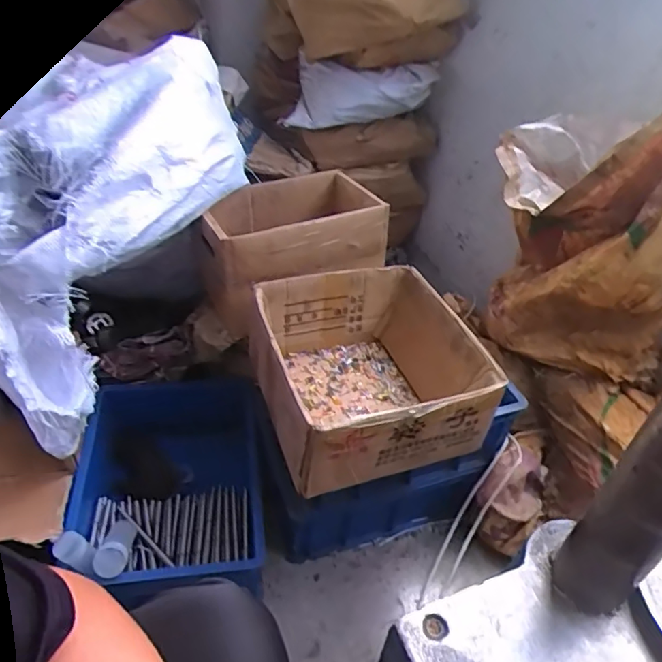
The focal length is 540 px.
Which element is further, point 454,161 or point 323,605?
point 454,161

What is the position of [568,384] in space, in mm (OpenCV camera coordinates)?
(441, 99, 1011)

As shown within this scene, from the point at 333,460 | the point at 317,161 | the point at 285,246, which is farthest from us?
the point at 317,161

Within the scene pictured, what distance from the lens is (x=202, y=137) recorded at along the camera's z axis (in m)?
0.821

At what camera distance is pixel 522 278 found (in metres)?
1.193

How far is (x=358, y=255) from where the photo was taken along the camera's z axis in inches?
39.36

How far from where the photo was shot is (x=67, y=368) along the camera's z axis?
0.794 meters

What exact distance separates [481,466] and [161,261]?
71.5 cm

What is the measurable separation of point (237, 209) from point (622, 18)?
0.872 metres

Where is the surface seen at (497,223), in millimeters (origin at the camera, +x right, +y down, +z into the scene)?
(468, -303, 1530)

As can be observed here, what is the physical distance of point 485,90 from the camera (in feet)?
4.582

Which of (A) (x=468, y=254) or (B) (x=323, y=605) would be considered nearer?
(B) (x=323, y=605)

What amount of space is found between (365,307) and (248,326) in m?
0.213

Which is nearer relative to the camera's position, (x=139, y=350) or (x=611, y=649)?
(x=611, y=649)

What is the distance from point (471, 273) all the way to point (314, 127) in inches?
24.91

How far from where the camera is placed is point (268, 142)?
146.8 centimetres

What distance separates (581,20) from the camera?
3.877 ft

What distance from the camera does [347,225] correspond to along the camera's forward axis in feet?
3.130

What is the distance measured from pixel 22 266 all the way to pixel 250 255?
339 millimetres

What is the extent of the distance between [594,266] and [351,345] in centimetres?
43.6

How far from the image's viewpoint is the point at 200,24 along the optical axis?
164.2 cm

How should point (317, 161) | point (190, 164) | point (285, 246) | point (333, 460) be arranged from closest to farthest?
point (333, 460) → point (190, 164) → point (285, 246) → point (317, 161)

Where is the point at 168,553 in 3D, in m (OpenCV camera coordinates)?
(-0.265, 0.363, 0.888)
